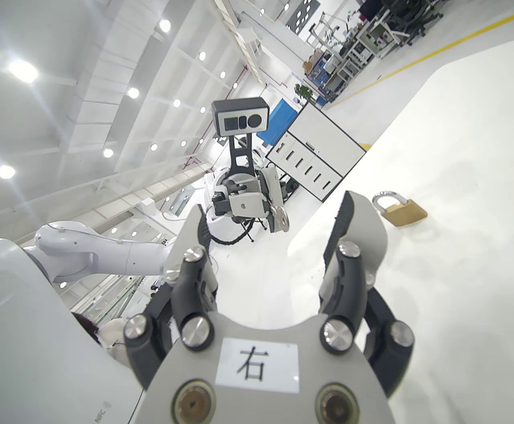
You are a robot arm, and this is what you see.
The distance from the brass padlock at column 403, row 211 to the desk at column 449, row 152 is 12 centimetres.
